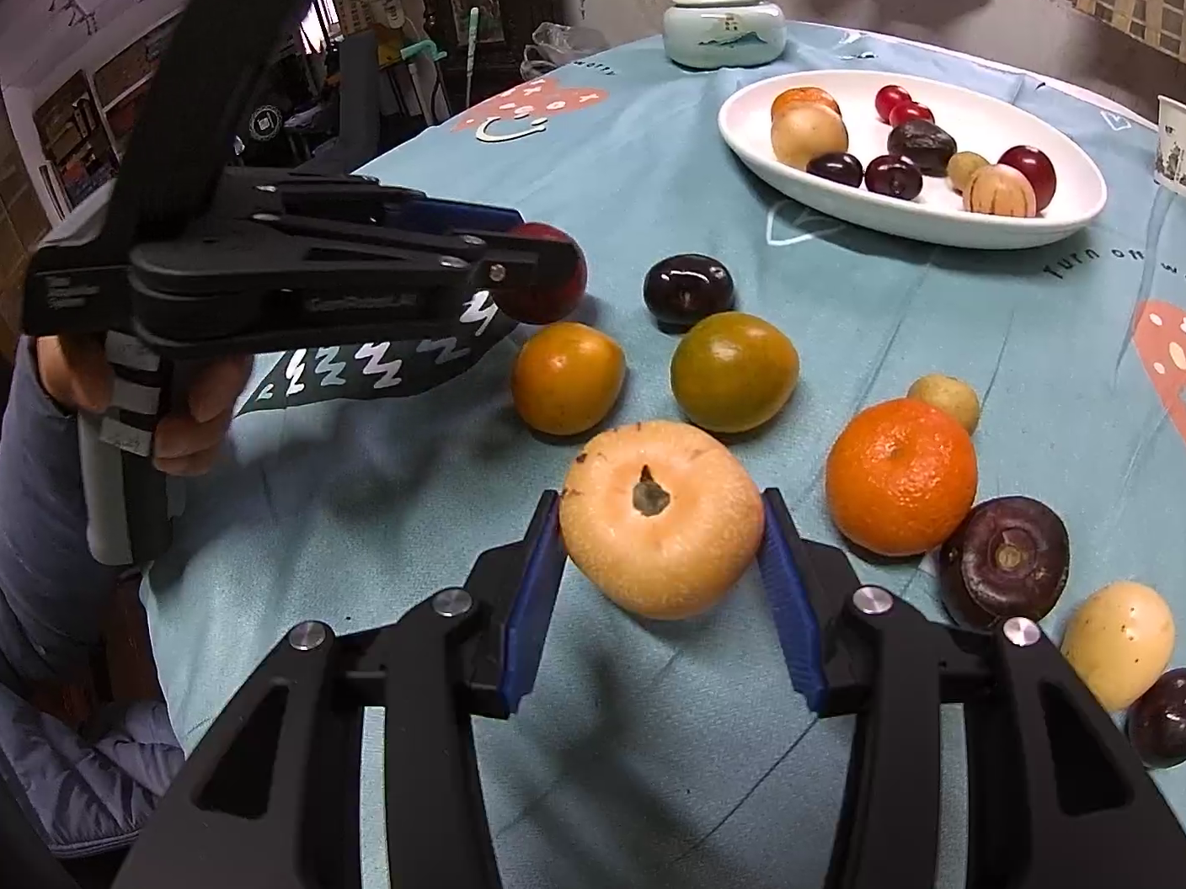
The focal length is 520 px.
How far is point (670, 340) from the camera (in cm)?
20.5
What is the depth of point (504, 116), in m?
0.421
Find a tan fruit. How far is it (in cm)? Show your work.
Location: (662, 517)
Opposite edges: (596, 587), (720, 445)
Size in the image = sqrt((720 - 596)^2 + (587 - 445)^2) = 189 px
Physical size ≈ 4.0 cm
Distance from the camera = focal length * physical size / size in the image = 520 * 4.0 / 189 = 11.0 cm
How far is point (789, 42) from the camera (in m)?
0.504
